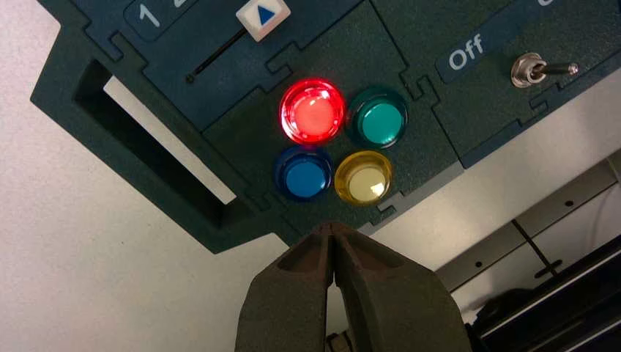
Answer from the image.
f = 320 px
How wide do my fingers need to spread to hold the red button? Roughly is fine.
Answer: about 3 cm
How far off is the red button from whoever took this picture? Roughly is fine.
Answer: about 15 cm
